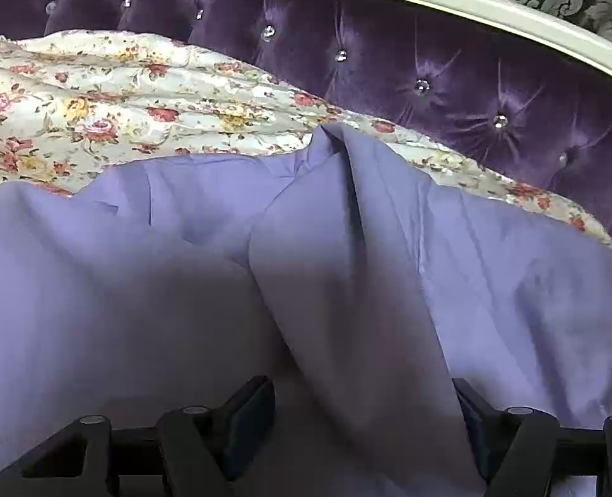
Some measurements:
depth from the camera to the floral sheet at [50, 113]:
31.0 centimeters
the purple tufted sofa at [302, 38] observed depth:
51.3 centimeters
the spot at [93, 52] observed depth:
47.1 centimeters
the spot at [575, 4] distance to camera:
46.2 centimeters
